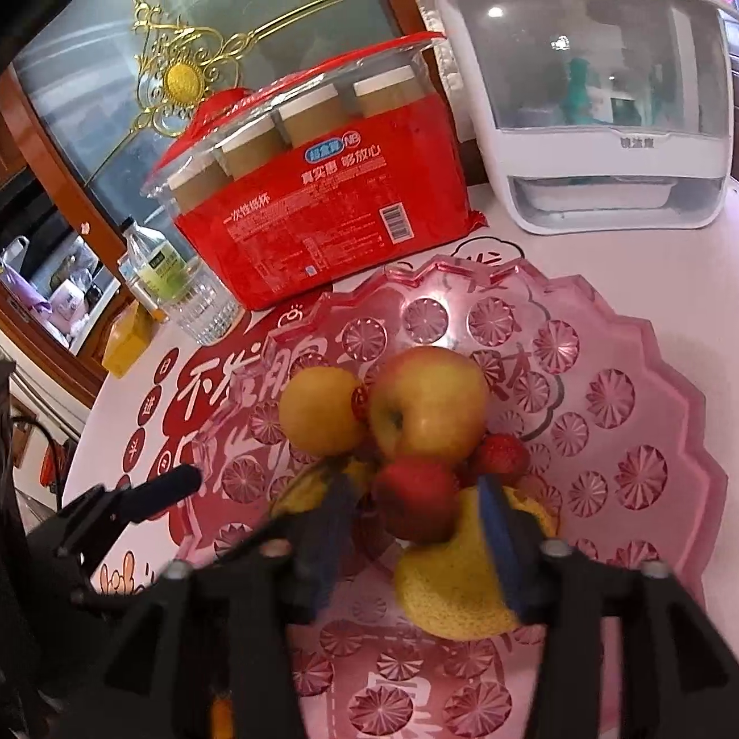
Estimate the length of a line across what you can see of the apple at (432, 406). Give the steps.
Physical size ≈ 6.3 cm
Endpoints: (366, 396), (488, 415)
Size in pixels = sqrt((488 - 366)^2 + (415 - 396)^2) = 123 px
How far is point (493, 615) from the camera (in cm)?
10.7
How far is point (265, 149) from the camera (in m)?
0.235
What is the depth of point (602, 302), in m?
0.155
